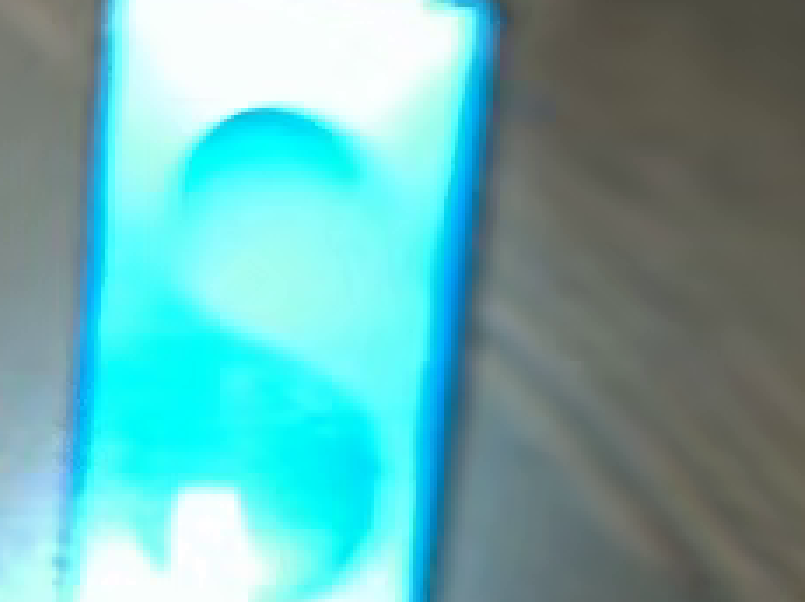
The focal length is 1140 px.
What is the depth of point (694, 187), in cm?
23.0
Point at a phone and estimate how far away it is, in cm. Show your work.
Pixel: (292, 96)
Endpoints: (83, 324), (455, 365)
Size in pixels = √((455 − 83)² + (365 − 324)²) = 374 px
Real size ≈ 7.7 cm
Distance from the camera = focal length × real size / size in pixels = 1140 × 7.7 / 374 = 23.5 cm
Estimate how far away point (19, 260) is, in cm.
24.0
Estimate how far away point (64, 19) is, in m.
0.233
